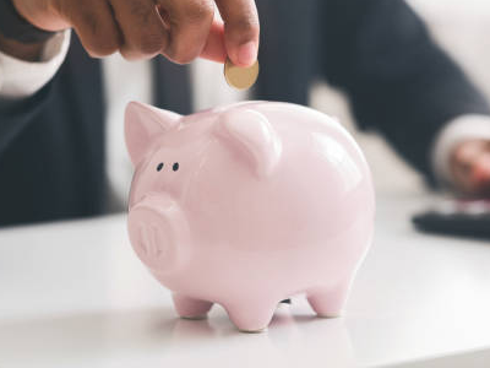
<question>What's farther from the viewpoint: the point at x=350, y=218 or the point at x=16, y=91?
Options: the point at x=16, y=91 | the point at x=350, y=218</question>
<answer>the point at x=16, y=91</answer>
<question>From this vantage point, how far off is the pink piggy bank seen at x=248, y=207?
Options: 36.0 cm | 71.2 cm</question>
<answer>71.2 cm</answer>
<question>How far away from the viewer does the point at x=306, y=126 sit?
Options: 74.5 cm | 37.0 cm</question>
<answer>74.5 cm</answer>
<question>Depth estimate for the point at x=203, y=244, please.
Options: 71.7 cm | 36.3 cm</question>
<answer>71.7 cm</answer>
